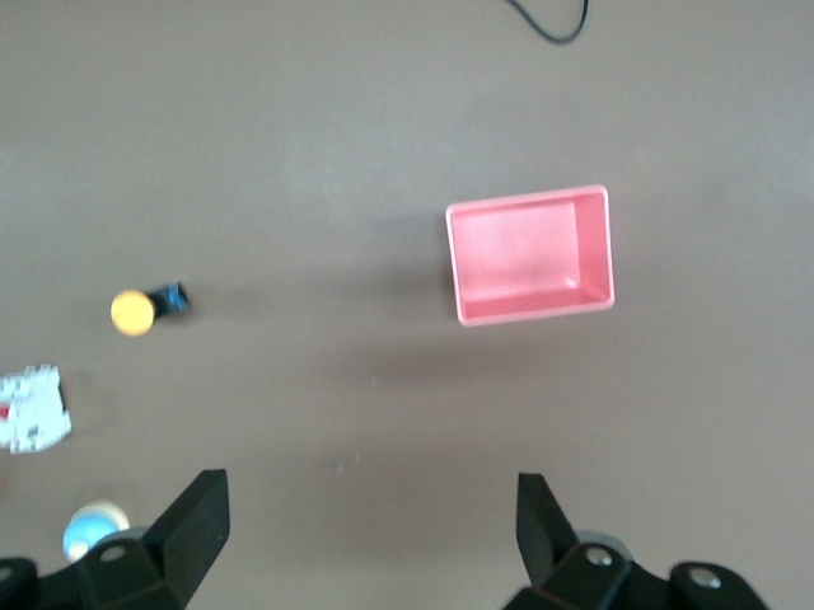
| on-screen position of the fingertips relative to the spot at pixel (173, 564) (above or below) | above |
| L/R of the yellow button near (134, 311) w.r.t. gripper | left |
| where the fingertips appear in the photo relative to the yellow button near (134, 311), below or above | below |
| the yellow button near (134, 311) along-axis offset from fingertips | 29.7 centimetres |
